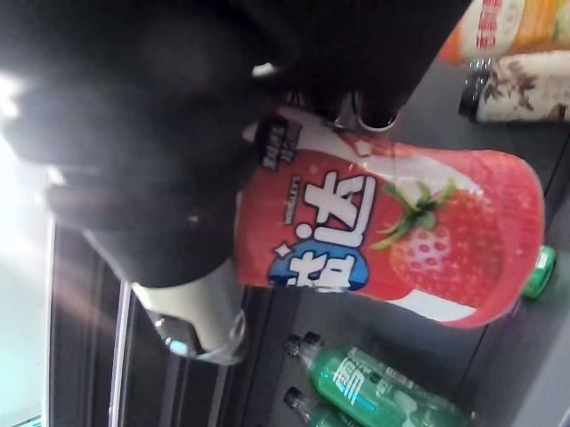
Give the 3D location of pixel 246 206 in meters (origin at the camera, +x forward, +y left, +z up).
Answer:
(0.078, 0.009, 0.005)

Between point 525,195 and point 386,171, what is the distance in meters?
0.041

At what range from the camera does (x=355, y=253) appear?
0.084 m

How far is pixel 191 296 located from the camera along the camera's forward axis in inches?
2.73

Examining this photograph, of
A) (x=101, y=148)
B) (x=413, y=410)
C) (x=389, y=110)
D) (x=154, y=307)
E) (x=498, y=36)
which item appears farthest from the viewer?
(x=413, y=410)

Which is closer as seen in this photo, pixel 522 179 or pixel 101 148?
pixel 101 148

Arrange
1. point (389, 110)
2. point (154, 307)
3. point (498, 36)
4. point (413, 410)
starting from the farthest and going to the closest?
point (413, 410), point (498, 36), point (389, 110), point (154, 307)

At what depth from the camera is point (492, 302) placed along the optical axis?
0.084 meters

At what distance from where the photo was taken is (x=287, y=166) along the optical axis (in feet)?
0.254

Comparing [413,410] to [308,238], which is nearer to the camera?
[308,238]

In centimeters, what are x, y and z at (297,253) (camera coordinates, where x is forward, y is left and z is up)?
(8.3, -0.6, -0.9)

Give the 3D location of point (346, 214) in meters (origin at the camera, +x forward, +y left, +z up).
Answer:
(0.081, -0.021, 0.003)

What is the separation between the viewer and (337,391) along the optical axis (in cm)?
31.3

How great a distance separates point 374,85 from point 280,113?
28mm

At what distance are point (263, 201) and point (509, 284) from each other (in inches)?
3.11

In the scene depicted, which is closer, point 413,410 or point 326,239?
point 326,239

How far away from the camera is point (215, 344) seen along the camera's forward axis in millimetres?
78

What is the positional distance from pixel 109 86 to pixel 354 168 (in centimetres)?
6.2

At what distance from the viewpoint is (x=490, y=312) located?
0.085 meters

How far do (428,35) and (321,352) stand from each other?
1.149 feet

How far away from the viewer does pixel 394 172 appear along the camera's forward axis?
8.0 centimetres

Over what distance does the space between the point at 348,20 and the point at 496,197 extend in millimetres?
64

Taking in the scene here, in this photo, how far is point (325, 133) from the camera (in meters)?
0.081
